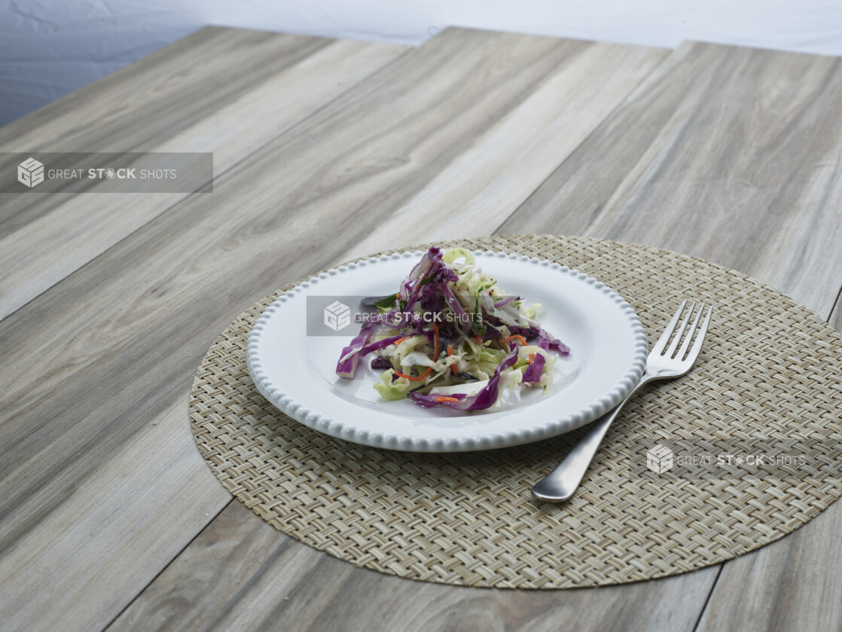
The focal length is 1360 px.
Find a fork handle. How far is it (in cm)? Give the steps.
Location: (578, 457)
Endpoints: (544, 499), (645, 377)
Apparent size = √((645 − 544)² + (499 − 377)²) = 158 px
Physical size ≈ 8.7 cm
Distance from the camera = focal length × physical size ÷ apparent size = 1360 × 8.7 ÷ 158 = 74.9 cm
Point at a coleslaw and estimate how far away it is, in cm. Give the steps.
Location: (452, 338)
Endpoints: (359, 333), (568, 348)
Apparent size = √((568 − 359)² + (348 − 333)²) = 210 px
Physical size ≈ 12.6 cm
Distance from the camera = focal length × physical size ÷ apparent size = 1360 × 12.6 ÷ 210 = 81.6 cm
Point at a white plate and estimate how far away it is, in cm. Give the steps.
Location: (442, 426)
Endpoints: (250, 369), (644, 352)
Apparent size = √((644 − 250)² + (369 − 352)²) = 394 px
Physical size ≈ 23.6 cm
Distance from the camera = focal length × physical size ÷ apparent size = 1360 × 23.6 ÷ 394 = 81.5 cm
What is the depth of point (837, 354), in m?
0.85
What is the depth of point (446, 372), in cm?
80.3
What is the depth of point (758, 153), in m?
1.17
